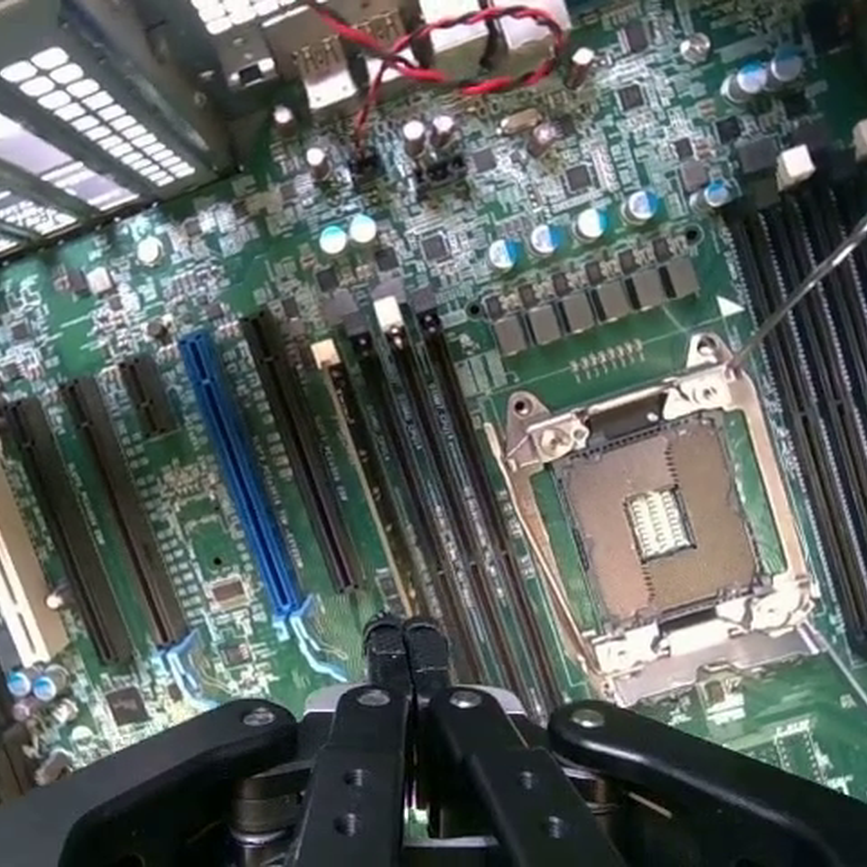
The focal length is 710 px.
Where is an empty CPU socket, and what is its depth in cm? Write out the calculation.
Pixel: (663, 524)
Endpoints: (619, 394), (700, 647)
Size in pixels = √((700 − 619)² + (647 − 394)²) = 266 px
Physical size ≈ 8.2 cm
Depth = focal length × physical size ÷ size in pixels = 710 × 8.2 ÷ 266 = 21.9 cm
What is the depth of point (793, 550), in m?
0.21
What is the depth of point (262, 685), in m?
0.23
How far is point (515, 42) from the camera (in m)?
0.18
